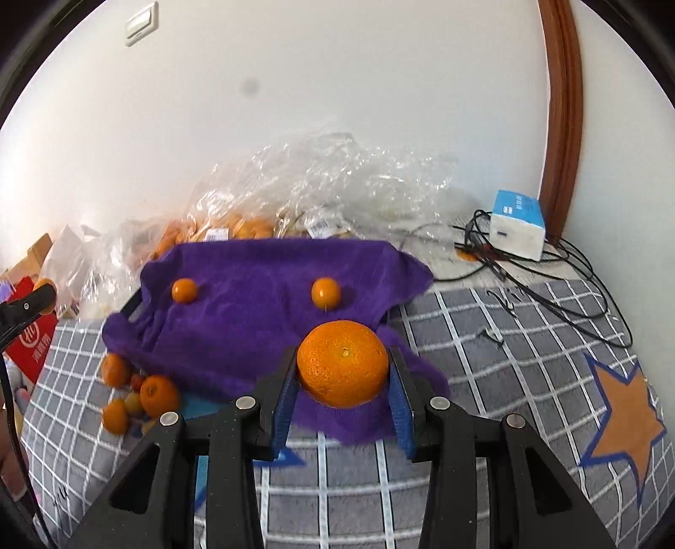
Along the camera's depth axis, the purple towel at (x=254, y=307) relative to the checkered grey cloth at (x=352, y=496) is farther.
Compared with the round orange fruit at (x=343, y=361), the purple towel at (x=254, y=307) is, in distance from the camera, farther.
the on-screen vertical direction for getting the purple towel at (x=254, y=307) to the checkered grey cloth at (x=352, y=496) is down
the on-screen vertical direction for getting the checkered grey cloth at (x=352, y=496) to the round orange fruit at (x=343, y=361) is up
